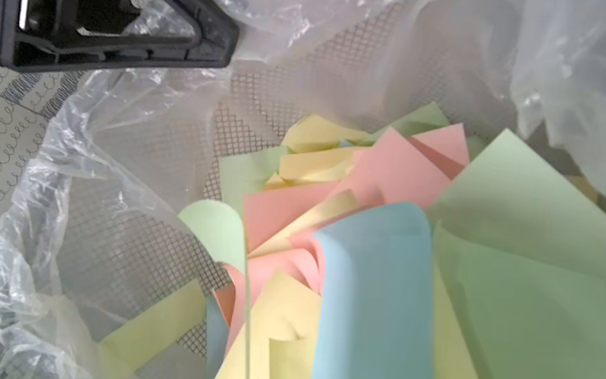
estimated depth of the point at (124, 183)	17 cm
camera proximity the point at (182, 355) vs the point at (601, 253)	The point at (601, 253)
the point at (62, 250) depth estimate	16 cm
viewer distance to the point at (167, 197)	19 cm
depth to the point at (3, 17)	13 cm
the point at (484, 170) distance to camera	16 cm
